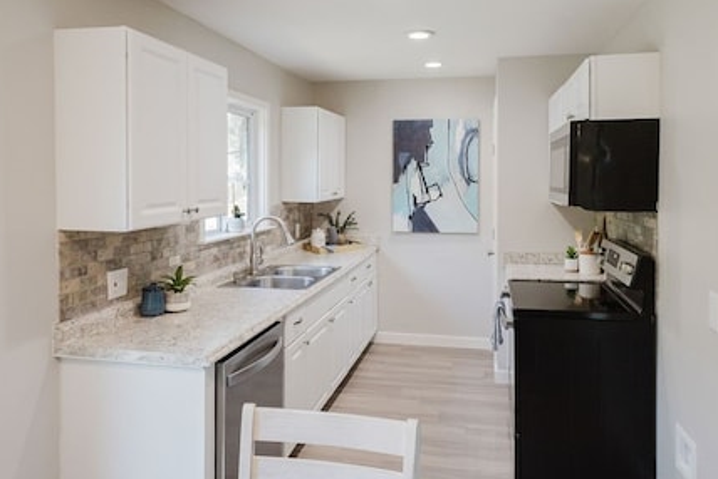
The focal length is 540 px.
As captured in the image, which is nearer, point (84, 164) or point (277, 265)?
point (84, 164)

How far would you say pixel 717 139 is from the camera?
1.82 meters

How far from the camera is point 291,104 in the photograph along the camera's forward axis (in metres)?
4.57

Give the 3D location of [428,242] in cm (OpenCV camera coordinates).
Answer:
(65, 1, 496)

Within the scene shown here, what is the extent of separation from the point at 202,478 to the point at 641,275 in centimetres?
210

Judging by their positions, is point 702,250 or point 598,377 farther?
point 598,377

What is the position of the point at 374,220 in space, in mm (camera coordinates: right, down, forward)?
(158, -191, 5056)

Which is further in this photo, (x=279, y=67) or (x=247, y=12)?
(x=279, y=67)

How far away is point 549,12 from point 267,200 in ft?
7.93

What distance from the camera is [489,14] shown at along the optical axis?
2827 mm

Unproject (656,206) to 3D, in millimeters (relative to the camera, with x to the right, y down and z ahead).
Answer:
(1409, -156, 2458)

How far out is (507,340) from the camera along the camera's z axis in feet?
13.2

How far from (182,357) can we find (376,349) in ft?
10.2

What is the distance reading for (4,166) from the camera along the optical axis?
1907 millimetres

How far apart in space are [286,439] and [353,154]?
3.92 meters

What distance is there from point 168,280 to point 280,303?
56cm

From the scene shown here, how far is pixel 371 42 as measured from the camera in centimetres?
349

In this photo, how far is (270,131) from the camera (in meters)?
4.19

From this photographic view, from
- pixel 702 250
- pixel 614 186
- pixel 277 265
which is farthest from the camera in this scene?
pixel 277 265

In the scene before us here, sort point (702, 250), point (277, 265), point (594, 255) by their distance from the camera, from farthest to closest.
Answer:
point (277, 265) → point (594, 255) → point (702, 250)

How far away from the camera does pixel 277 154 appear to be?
4.34m

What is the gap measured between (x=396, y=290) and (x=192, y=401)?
3.18m

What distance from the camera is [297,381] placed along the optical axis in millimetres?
3027
